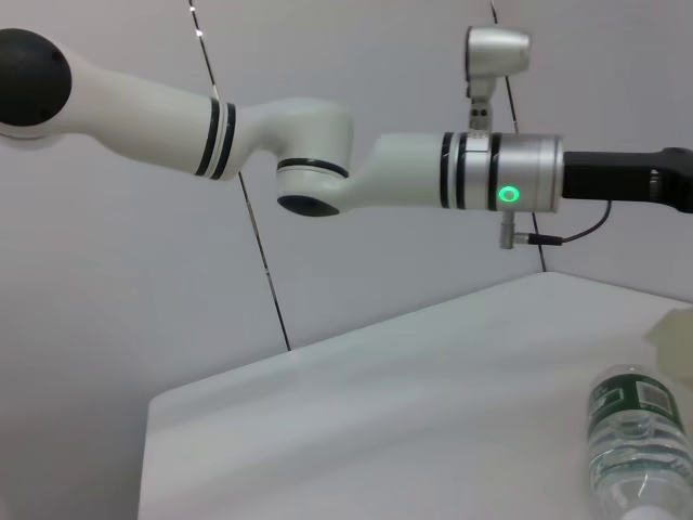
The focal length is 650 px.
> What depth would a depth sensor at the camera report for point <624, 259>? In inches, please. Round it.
32 in
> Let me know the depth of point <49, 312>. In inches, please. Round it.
33 in
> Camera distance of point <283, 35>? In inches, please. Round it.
34 in
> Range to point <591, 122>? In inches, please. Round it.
31 in
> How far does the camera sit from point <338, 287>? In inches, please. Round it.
36 in
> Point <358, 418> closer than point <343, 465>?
no
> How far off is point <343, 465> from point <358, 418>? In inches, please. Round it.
3 in
